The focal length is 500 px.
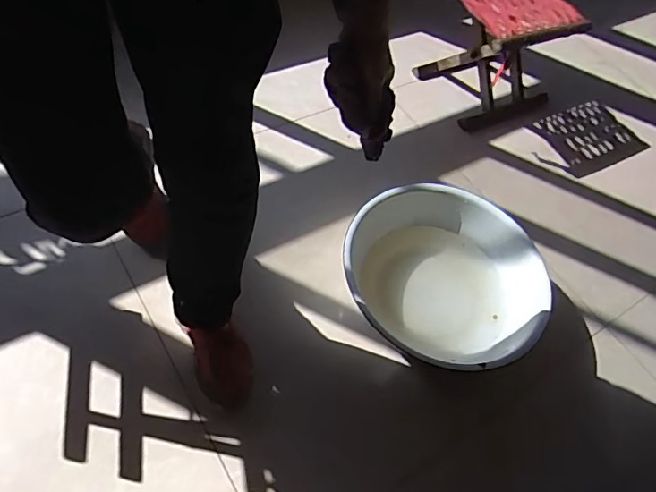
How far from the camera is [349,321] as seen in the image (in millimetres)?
1029

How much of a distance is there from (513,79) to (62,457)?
1435 mm

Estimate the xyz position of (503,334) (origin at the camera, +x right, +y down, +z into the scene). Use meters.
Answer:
(0.338, 0.170, 0.967)

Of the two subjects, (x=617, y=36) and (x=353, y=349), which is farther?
(x=617, y=36)

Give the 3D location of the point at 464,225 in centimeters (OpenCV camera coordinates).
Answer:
(30.1, -4.4, 110.1)

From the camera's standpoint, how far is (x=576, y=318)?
1085 mm

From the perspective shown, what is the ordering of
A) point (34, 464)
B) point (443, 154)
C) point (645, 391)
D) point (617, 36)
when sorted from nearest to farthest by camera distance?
point (34, 464) → point (645, 391) → point (443, 154) → point (617, 36)

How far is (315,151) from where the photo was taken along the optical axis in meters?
1.224

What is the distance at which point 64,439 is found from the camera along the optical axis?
78.6cm

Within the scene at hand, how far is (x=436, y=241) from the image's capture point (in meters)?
1.069

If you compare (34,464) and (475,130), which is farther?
(475,130)

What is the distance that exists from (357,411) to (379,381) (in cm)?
6.9

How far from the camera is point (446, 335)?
1049 mm

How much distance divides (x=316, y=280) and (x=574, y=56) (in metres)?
1.320

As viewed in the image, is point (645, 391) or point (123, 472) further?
point (645, 391)

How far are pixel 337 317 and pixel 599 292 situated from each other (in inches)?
24.01

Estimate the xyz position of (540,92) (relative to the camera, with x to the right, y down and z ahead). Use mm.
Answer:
(638, -460, 1502)

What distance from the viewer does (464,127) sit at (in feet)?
4.499

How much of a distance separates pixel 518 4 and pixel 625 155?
1.687ft

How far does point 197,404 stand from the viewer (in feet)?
2.735

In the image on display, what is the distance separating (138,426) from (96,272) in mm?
340

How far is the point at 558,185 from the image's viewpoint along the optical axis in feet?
4.512

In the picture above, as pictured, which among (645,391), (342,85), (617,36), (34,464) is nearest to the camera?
(342,85)
